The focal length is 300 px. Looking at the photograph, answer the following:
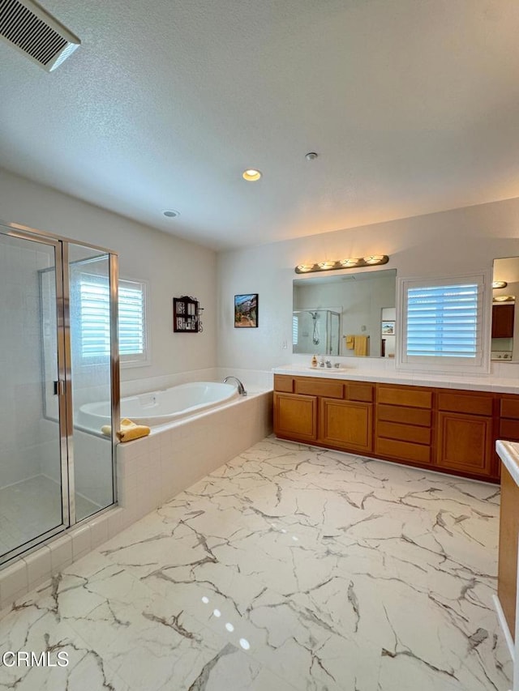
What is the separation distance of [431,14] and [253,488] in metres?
3.02

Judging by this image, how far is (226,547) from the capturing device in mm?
1862

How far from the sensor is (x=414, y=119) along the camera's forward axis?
1761 millimetres

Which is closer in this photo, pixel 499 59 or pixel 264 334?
pixel 499 59

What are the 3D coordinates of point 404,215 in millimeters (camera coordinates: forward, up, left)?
(3266, 1430, -1596)

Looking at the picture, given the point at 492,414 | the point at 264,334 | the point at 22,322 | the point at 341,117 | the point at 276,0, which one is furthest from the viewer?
the point at 264,334

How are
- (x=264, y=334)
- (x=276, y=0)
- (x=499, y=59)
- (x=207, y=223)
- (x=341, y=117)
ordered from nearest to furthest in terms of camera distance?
1. (x=276, y=0)
2. (x=499, y=59)
3. (x=341, y=117)
4. (x=207, y=223)
5. (x=264, y=334)

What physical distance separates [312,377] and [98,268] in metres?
2.41

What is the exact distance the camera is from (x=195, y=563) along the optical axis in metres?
1.73

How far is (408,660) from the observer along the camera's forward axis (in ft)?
4.02

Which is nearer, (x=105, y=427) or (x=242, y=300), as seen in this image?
(x=105, y=427)

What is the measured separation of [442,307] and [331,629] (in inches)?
117

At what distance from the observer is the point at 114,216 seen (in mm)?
3223

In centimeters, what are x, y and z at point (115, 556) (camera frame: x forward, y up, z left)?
(180, -129, 87)

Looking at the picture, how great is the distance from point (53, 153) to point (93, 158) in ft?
0.84

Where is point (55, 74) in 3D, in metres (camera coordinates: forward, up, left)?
(1.47, 1.35, 1.01)

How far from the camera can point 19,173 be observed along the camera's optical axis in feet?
7.85

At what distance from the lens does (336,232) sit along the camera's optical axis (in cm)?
377

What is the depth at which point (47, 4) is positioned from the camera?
117 centimetres

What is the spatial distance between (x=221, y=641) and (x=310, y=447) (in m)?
2.34

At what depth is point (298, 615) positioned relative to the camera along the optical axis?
1421 millimetres

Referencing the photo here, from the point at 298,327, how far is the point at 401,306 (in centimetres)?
131

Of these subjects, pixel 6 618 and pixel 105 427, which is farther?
pixel 105 427
